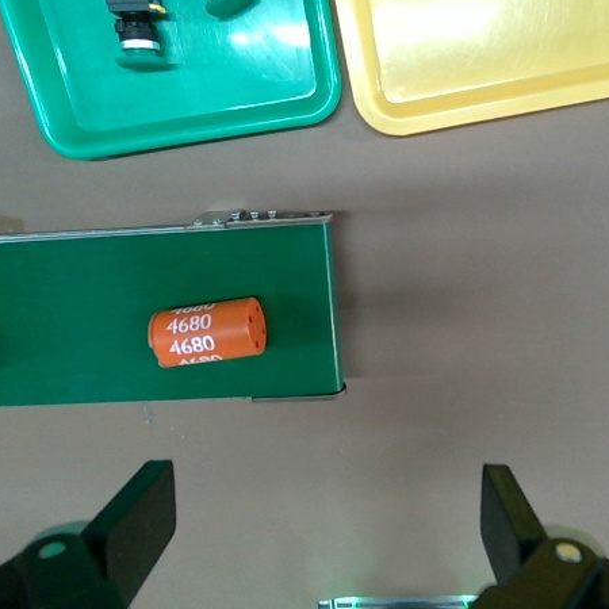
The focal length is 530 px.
Input: How much should the end effector move right or left, up or down, and forward or back to get to the yellow tray at (452,43) in cm? No need to be exact. Use signs: + is right and down and forward.
Output: [8, -22, 29]
Input: Say whether the arm needs to shift left or right to align with the green tray at (53,307).
Output: left
Input: Sideways, where's the orange cylinder at (209,332) compared to the fingertips in cm? No need to be exact. Positive means right.
Output: -11
Input: Suppose you drive the end effector forward by 11 centimeters. Would you still come up short of the green tray at (53,307)?
Output: yes
